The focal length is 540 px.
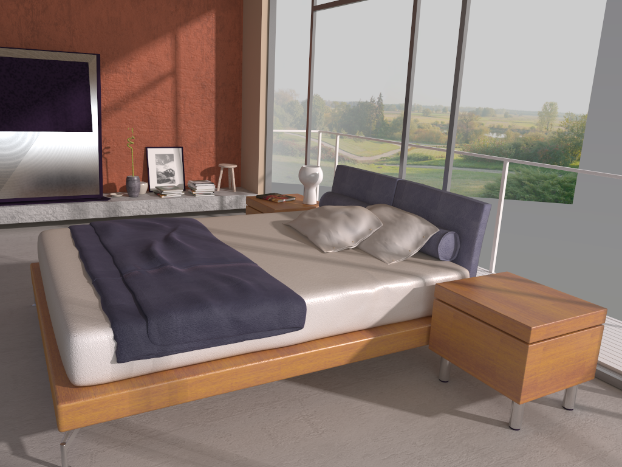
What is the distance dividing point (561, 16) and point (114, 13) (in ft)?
64.8

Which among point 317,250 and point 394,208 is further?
point 394,208

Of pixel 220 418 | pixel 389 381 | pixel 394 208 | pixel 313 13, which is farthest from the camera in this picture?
pixel 313 13

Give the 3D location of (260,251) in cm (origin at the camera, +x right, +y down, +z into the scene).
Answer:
(-31, 11, 334)

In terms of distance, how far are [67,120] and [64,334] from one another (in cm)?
420

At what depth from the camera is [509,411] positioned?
2.76 metres

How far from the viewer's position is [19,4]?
566 cm

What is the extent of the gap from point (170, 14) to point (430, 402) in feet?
18.1

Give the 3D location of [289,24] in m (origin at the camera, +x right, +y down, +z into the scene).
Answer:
(-0.91, -8.79, 22.62)

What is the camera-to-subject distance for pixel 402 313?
2976 millimetres

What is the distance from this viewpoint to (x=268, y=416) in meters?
2.62

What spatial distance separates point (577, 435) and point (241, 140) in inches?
221

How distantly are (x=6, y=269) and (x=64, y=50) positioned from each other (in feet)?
8.99

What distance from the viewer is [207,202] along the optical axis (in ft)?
21.6

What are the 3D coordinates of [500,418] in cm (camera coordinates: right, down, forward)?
(95, 92, 269)

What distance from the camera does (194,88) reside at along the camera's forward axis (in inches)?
266

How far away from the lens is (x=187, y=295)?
2475 mm

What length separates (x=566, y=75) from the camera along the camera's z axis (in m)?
21.2

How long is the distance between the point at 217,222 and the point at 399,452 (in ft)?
7.30

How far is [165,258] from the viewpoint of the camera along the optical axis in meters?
2.99

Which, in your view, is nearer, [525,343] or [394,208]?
[525,343]

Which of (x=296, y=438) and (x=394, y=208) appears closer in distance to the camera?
(x=296, y=438)

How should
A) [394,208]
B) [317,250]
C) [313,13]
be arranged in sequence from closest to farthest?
[317,250] < [394,208] < [313,13]
